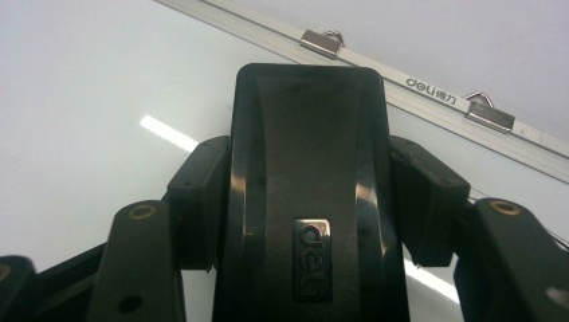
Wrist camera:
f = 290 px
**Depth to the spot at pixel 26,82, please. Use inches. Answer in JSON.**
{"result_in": 5.1}

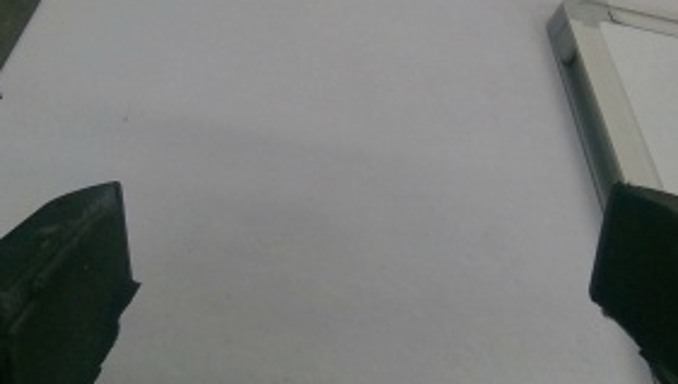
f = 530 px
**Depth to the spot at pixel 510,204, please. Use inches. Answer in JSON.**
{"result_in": 7.4}

